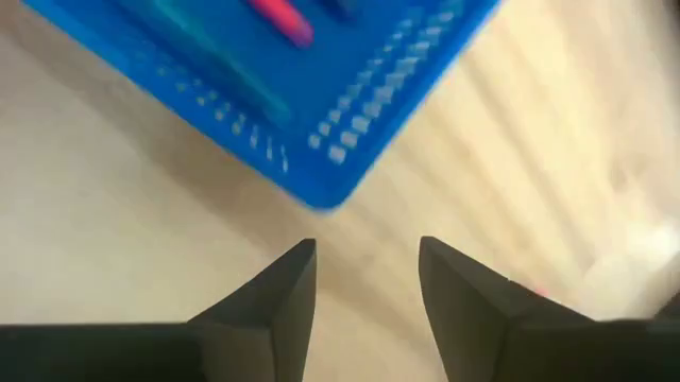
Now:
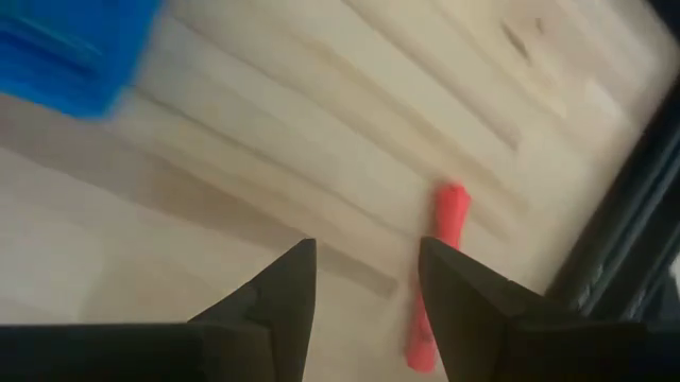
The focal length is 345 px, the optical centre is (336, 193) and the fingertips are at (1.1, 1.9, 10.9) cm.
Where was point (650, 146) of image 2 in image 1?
out of view
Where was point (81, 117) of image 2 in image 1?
[317, 208]
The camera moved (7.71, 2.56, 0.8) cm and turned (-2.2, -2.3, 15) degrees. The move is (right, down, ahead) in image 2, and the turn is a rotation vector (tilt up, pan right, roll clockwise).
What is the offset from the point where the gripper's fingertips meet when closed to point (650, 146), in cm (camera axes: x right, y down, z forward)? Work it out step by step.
Match in image 1: out of view, so can't triangulate
Estimated depth ≈ 25.1 cm
Right of the camera ≈ 23.2 cm
Down from the camera ≈ -3.4 cm
From the fingertips = (right, down, depth) - fingertips = (23.2, -3.4, 25.1) - (1.1, 1.9, 10.9) = (22.1, -5.3, 14.2) cm
Would the fingertips close on that exact spot? no
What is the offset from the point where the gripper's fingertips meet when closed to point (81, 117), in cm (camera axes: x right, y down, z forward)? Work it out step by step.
Match in image 1: (317, 208)
Lens distortion: small
Without the rotation = (317, 208) rotated by (2.2, 2.3, -15) degrees = (334, 197)
Parallax in x = 334 - 81 = 253 px
Pixels from centre = 334 - 336 = -2 px
Depth = (focal length · move right - pixels from centre · move ahead) / parallax = (345 · 7.71 - (-2) · 0.8) / 253 = (2659.95 - (-1.6)) / 253 = 2661.55 / 253 = 10.5 cm
Right of the camera ≈ -7.9 cm
Down from the camera ≈ -2.4 cm
From the fingertips = (right, down, depth) - fingertips = (-7.9, -2.4, 10.5) - (1.1, 1.9, 10.9) = (-9.0, -4.3, -0.4) cm
Would the fingertips close on that exact spot? no
